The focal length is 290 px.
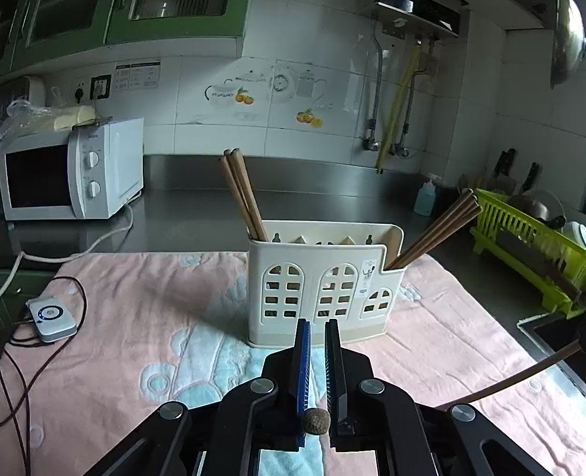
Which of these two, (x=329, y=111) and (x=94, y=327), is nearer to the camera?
(x=94, y=327)

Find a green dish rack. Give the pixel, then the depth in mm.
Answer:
(546, 246), 504 mm

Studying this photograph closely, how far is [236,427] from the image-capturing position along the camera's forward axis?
0.059 m

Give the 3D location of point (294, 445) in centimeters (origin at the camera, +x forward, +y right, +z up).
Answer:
(6.3, -0.1, -5.3)

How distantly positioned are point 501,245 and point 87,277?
943 mm

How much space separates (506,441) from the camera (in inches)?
1.68

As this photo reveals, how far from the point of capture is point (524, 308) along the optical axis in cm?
49.5

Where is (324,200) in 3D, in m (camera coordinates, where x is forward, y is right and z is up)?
(1.030, 0.110, 0.133)

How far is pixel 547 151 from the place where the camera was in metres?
0.713

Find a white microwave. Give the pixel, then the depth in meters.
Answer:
[73,174], 0.570 meters

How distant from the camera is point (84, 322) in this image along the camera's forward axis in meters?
0.324

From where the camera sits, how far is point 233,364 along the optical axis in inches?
12.34

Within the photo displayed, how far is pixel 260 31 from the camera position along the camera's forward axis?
83.8 centimetres

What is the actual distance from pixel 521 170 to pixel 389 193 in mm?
559

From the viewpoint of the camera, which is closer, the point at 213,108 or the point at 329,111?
the point at 213,108

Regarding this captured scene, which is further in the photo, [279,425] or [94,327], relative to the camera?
[94,327]

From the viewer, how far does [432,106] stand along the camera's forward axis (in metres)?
1.033

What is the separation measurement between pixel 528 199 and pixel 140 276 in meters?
0.974

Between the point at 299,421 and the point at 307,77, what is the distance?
3.524ft

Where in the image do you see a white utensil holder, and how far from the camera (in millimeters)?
(324,286), 322 millimeters
